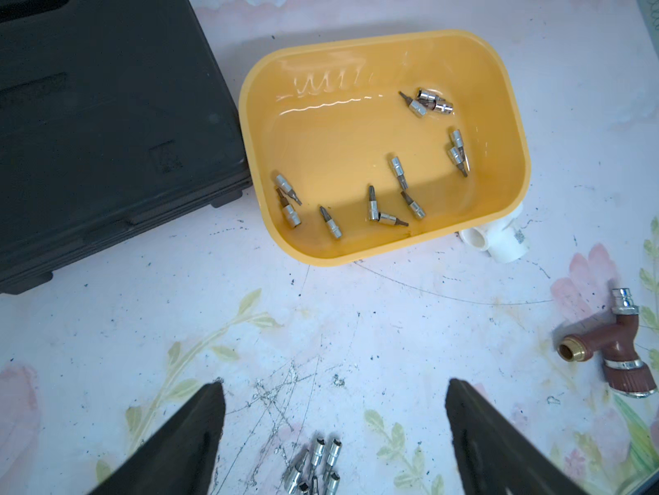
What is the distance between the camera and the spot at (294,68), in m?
0.228m.
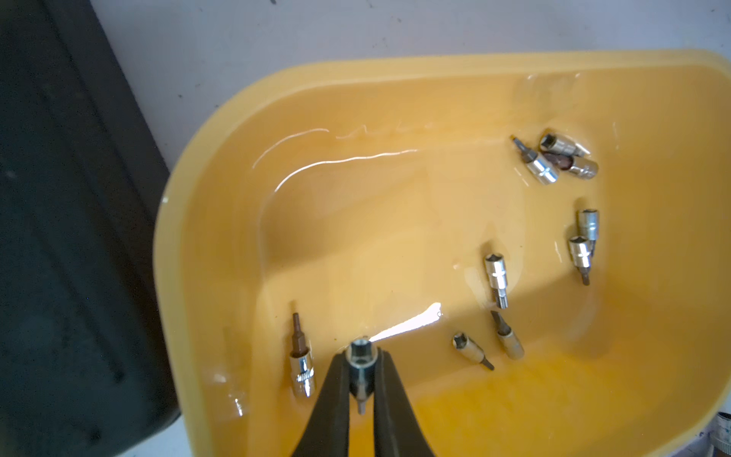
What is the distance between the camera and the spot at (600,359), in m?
0.160m.
